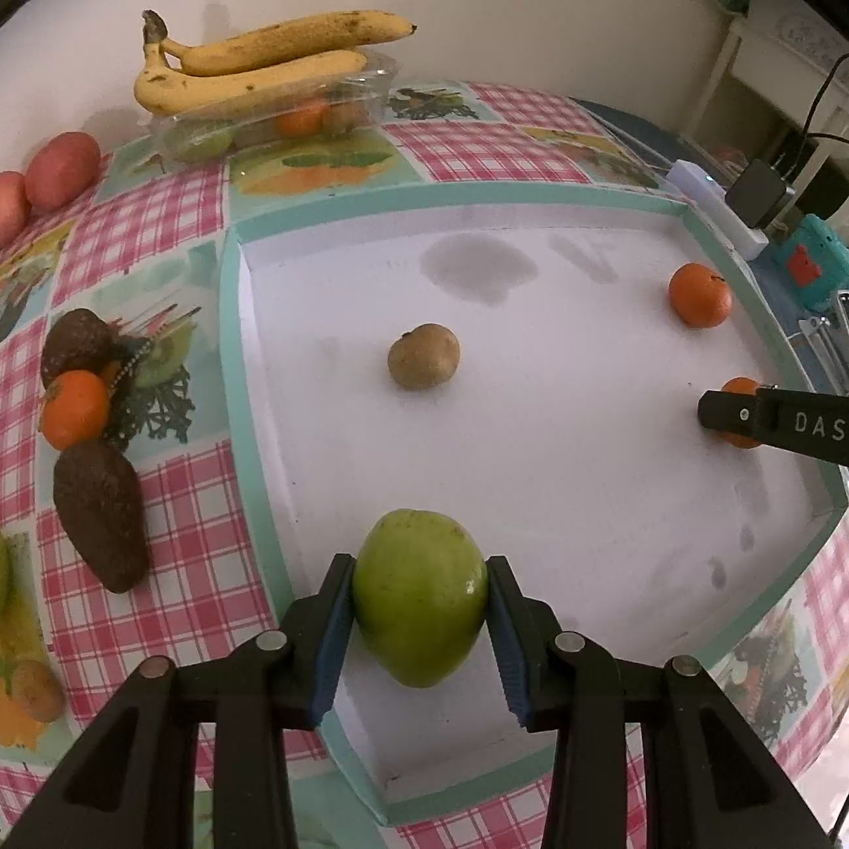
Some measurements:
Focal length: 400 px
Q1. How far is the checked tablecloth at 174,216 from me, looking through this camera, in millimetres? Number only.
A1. 177

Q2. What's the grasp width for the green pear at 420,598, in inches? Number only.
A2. 1.4

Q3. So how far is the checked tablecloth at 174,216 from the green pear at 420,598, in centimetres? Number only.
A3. 24.8

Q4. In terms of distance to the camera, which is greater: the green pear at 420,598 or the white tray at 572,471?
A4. white tray

